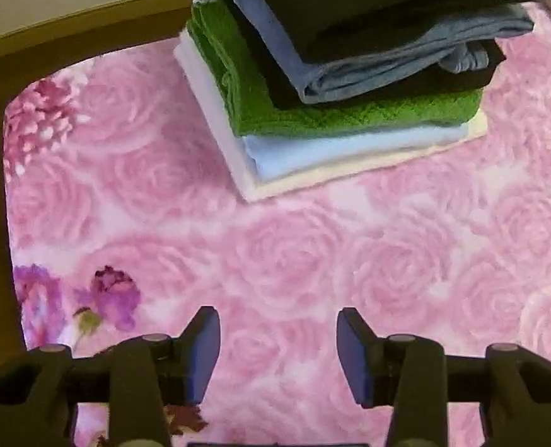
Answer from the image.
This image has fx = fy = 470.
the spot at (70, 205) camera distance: 44.0 centimeters
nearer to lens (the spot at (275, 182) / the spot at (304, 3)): The spot at (304, 3)
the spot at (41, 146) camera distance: 46.3 centimeters
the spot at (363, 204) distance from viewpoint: 48.7 centimeters
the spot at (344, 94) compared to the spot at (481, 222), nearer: The spot at (344, 94)
